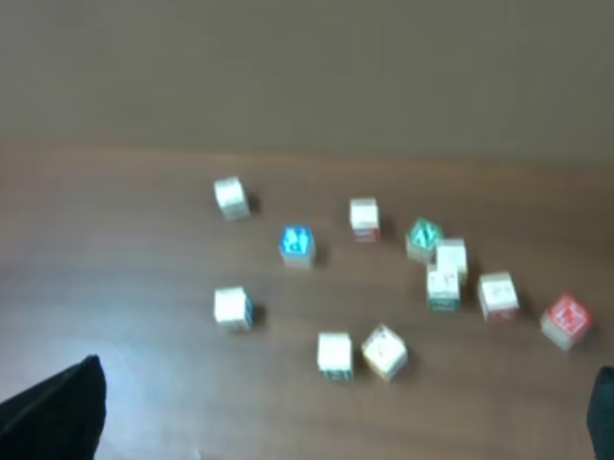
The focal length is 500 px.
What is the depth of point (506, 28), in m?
0.476
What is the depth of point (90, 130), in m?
0.709
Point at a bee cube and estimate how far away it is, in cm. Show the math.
Location: (498, 291)
Opposite edges: (495, 275), (501, 319)
Size in pixels = √((501 - 495)² + (319 - 275)²) = 44 px
Physical size ≈ 4.3 cm
Distance from the camera = focal length · physical size / size in pixels = 500 · 4.3 / 44 = 48.9 cm
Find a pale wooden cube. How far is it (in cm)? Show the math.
Location: (385, 349)
Opposite edges: (369, 338), (400, 366)
Size in pixels = √((400 - 369)² + (366 - 338)²) = 42 px
Physical size ≈ 3.8 cm
Distance from the camera = focal length · physical size / size in pixels = 500 · 3.8 / 42 = 45.2 cm
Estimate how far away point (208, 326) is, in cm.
53.5
